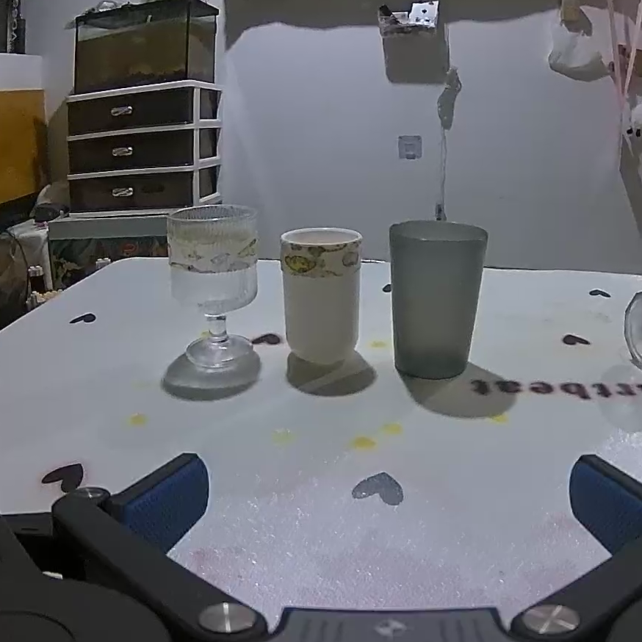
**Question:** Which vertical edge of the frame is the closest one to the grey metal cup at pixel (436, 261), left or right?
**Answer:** right

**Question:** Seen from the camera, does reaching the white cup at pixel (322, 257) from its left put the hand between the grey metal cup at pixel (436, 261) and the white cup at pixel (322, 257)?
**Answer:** no

